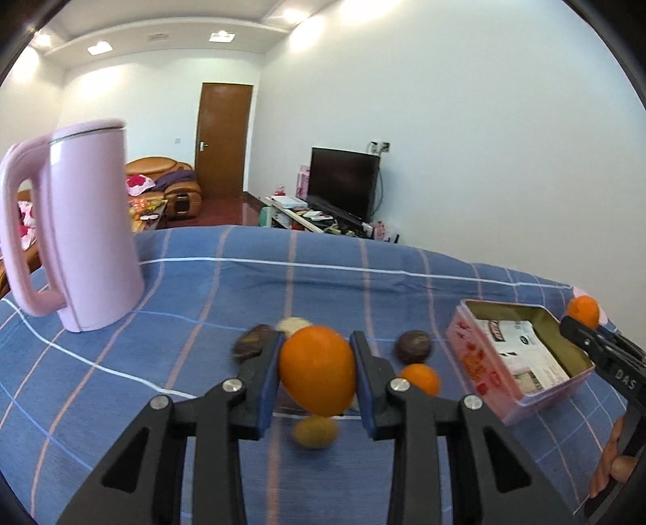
Looking at pixel (479, 135) and pixel (306, 85), the one further back is pixel (306, 85).
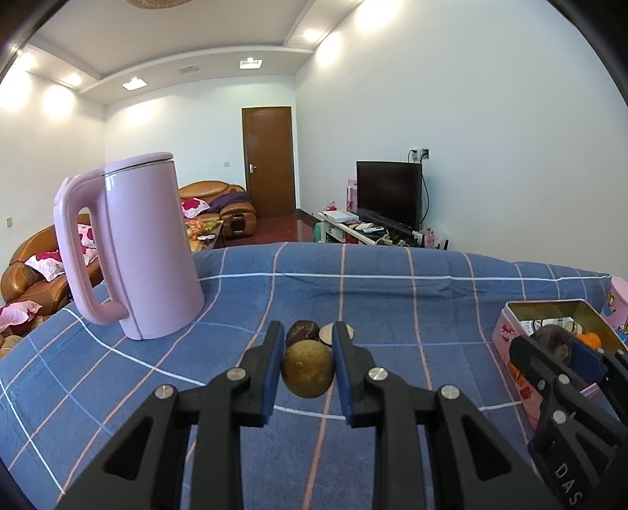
Looking at pixel (167, 235) and pixel (263, 387), the one further back is pixel (167, 235).
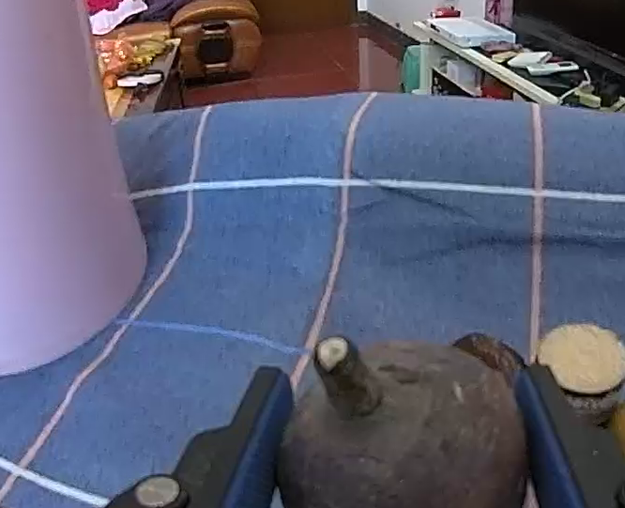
Looking at pixel (403, 23) and pixel (473, 185), the one further back is pixel (403, 23).
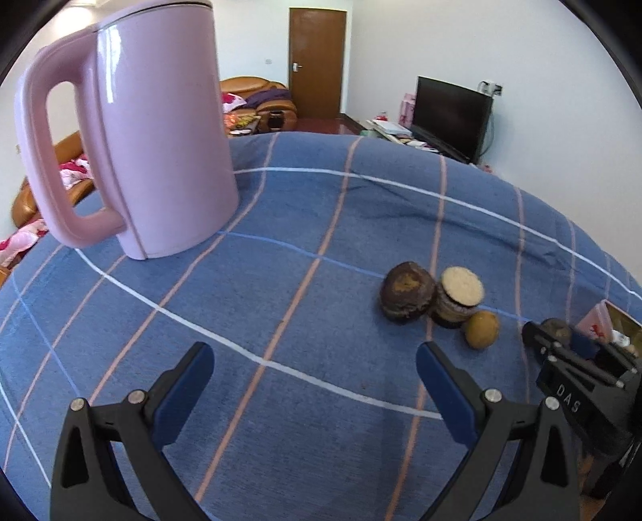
Looking at pixel (402, 398) and pixel (396, 103), the one further back is pixel (396, 103).
